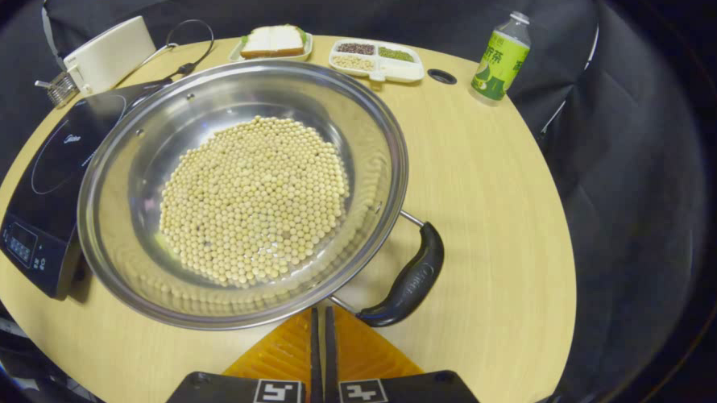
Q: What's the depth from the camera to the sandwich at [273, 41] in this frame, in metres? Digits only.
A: 0.362
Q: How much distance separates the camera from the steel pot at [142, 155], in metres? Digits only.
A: 0.186
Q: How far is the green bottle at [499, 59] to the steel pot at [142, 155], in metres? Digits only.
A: 0.474
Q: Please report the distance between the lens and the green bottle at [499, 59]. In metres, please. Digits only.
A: 0.286
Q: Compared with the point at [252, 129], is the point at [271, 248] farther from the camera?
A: no
